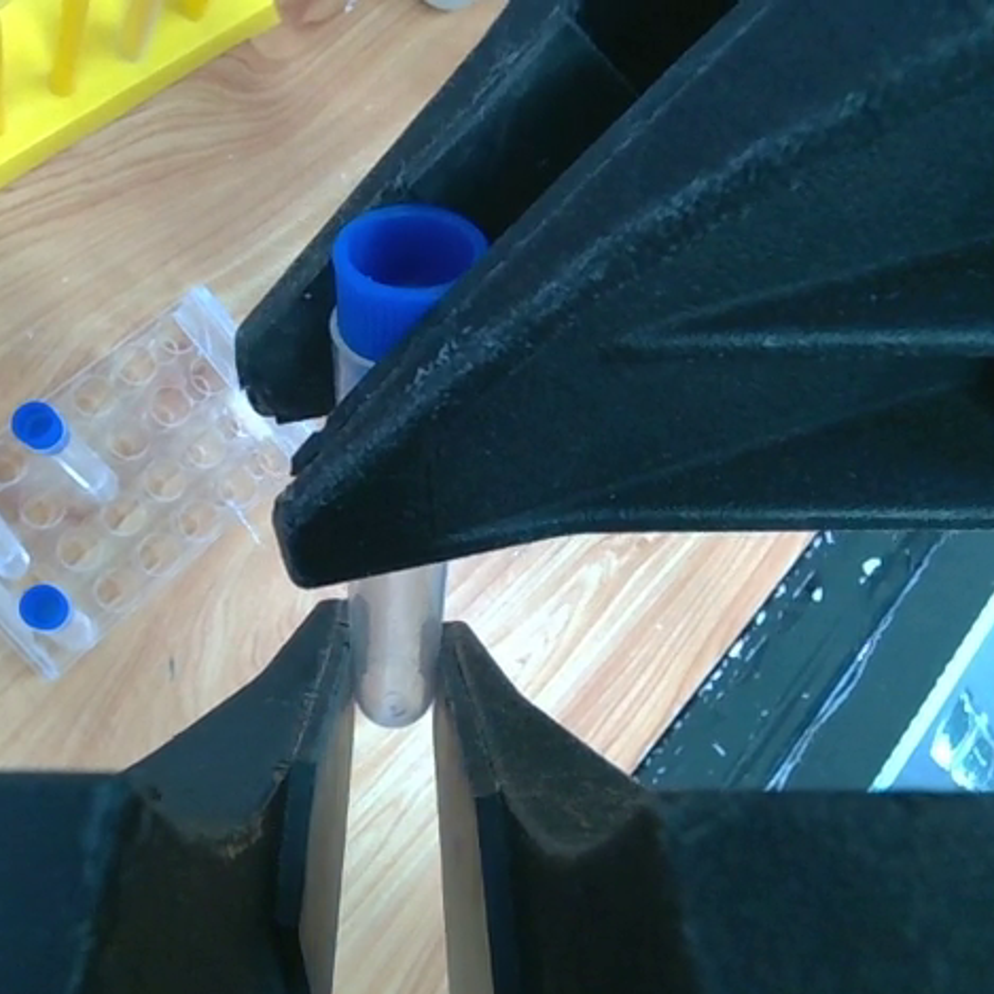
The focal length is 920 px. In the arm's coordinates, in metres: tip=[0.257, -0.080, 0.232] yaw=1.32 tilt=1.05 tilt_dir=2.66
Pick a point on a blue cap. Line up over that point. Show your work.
Blue cap: pixel (410, 249)
Where the gripper would land: (185, 635)
Offset right in the picture ≈ -0.026 m (as if seen from straight overhead; perspective puts the point's pixel right of the landing spot)
Offset up in the picture ≈ 0.032 m
Picture right, in the arm's axes = (cos(yaw), sin(yaw)) = (cos(1.32), sin(1.32)) = (0.248, 0.969)
Picture up, in the arm's axes = (-sin(yaw), cos(yaw)) = (-0.969, 0.248)
Move = offset right × picture right + offset up × picture up = -0.026 × (0.248, 0.969) + 0.032 × (-0.969, 0.248) = (-0.037, -0.017) m
New position = tip + move = (0.257, -0.080) + (-0.037, -0.017) = (0.220, -0.097) m
Distance to move = √((-0.037)² + (-0.017)²) = 0.041 m
Already lined up (within 0.02 m)? 0.041 ≥ 0.02, so no
